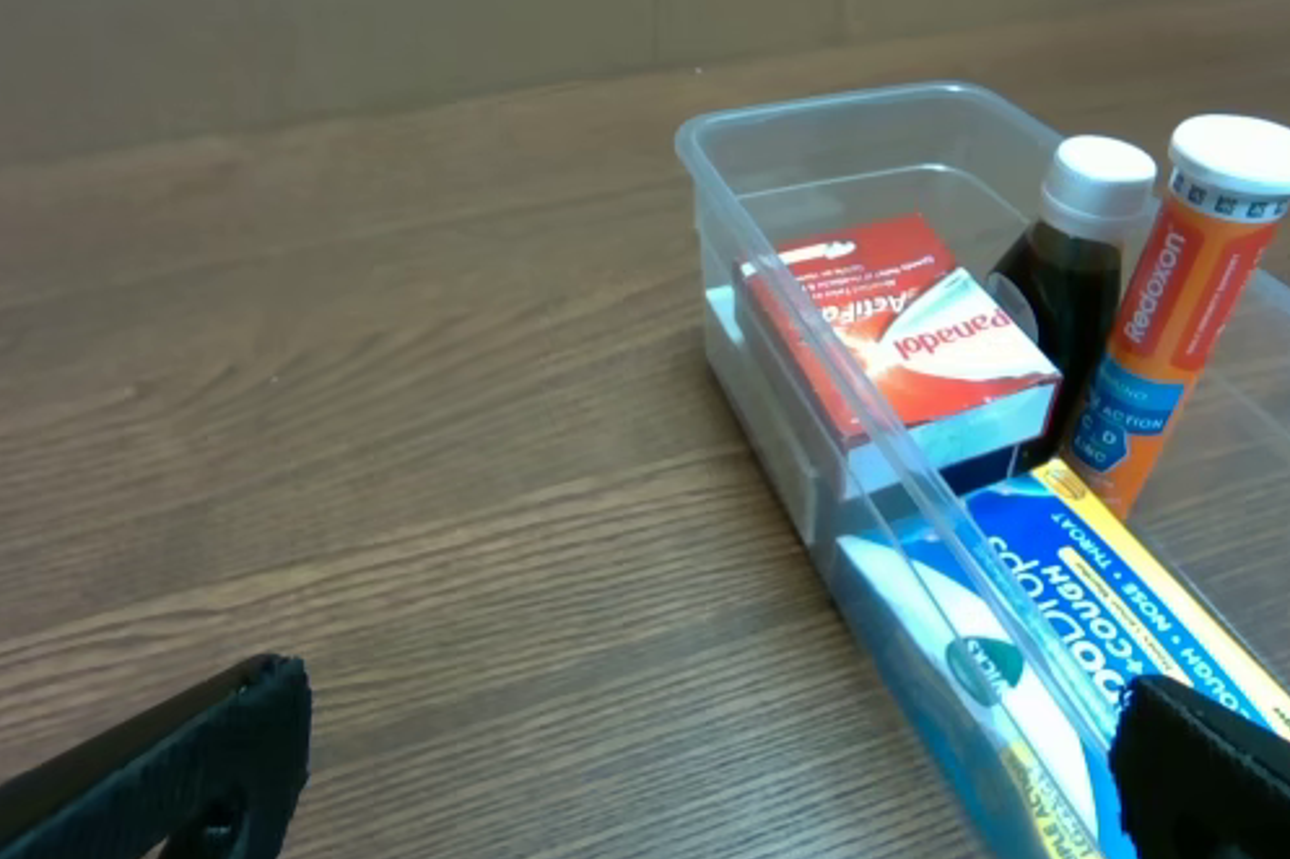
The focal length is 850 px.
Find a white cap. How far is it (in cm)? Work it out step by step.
Position in the image: (1101, 175)
Opposite edges: (1085, 236), (1110, 138)
Span in the image = sqrt((1110 - 1085)^2 + (236 - 138)^2) = 101 px
True span ≈ 3.1 cm
Distance = focal length * true span / span in the image = 850 * 3.1 / 101 = 26.1 cm
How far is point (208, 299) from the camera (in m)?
0.395
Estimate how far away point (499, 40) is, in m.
0.553
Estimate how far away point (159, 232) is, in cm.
43.8
